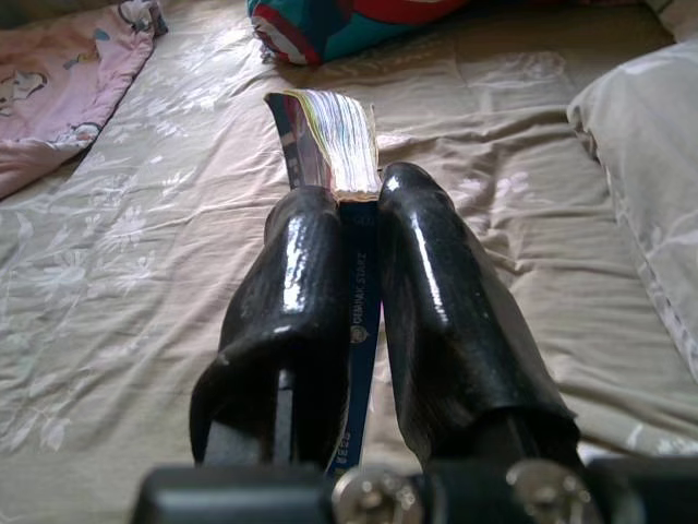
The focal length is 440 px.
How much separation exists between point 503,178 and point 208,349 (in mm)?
419

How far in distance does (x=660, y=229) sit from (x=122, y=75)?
104.5 cm

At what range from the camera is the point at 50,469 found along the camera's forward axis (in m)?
0.442

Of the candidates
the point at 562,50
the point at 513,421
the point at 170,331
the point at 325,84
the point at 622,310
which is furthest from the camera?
the point at 325,84

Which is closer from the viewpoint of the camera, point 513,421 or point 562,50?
point 513,421

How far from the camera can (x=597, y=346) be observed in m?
0.393

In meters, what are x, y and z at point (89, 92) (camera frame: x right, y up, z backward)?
(-0.556, 0.362, -0.947)

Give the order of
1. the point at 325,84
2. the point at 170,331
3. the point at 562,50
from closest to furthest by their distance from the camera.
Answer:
the point at 170,331, the point at 562,50, the point at 325,84

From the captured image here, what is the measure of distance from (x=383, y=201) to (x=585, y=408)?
1.198ft

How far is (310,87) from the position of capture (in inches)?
30.99

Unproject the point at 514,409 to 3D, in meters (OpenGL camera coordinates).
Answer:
(0.027, -0.024, -0.067)

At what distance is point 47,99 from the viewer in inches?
37.98

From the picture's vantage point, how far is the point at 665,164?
398mm

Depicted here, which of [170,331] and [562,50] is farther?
[562,50]

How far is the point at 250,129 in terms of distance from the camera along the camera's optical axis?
2.479 ft

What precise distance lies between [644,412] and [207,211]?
57.3 cm

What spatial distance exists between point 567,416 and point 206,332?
1.579 feet

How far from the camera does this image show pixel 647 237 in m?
0.401

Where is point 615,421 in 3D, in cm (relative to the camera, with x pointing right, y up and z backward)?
(22.1, -13.3, -34.6)

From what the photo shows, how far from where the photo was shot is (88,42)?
110.6 centimetres

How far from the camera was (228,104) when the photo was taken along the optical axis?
2.708 ft

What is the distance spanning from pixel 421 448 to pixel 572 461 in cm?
2.6

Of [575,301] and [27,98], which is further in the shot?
[27,98]
